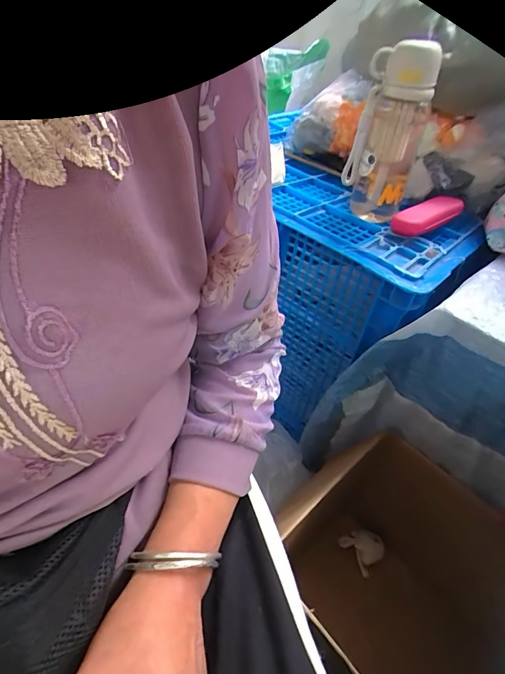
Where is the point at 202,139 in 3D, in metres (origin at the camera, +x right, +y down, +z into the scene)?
(-0.027, -0.108, 0.209)

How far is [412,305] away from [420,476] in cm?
26.0

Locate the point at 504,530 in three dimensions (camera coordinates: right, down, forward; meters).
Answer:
(0.316, 0.242, 0.477)

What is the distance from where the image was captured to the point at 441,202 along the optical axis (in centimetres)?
56.3

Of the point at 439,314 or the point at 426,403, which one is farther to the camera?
the point at 426,403

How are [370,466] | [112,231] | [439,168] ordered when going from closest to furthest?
1. [112,231]
2. [439,168]
3. [370,466]

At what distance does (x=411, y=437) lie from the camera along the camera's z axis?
57.3cm

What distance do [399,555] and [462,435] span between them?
31.0cm

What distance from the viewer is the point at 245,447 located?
1.065 feet

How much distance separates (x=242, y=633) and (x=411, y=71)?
62.3 cm

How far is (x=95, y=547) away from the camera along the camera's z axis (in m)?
0.26

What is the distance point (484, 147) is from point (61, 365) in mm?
688

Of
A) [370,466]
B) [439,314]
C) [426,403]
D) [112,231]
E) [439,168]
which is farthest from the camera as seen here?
[370,466]

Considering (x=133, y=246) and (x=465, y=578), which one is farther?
(x=465, y=578)

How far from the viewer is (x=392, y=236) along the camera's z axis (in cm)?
54.9

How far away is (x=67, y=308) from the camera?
0.19 metres

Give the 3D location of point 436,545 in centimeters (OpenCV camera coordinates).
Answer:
(28.7, 32.5, 59.3)

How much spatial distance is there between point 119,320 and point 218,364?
0.528 feet

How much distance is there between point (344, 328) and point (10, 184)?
512 millimetres

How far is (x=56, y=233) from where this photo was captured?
176mm

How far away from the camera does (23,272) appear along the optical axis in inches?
6.93

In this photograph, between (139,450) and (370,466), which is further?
(370,466)

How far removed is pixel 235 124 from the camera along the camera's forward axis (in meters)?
0.21
